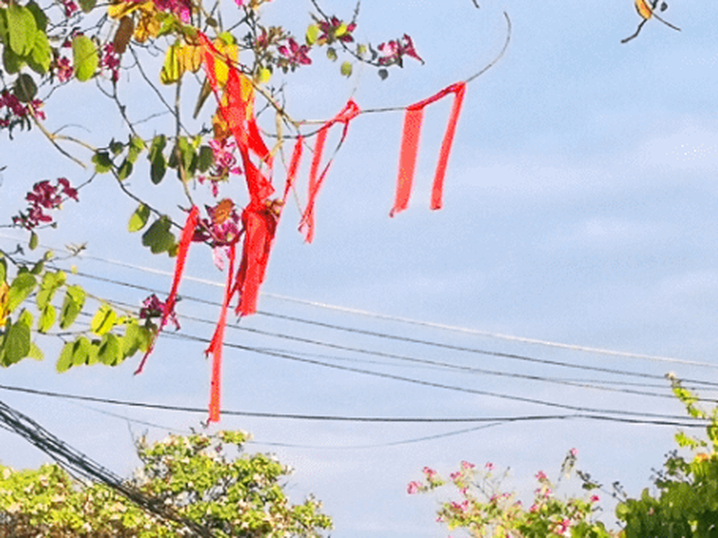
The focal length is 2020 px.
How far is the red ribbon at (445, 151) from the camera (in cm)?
569.9
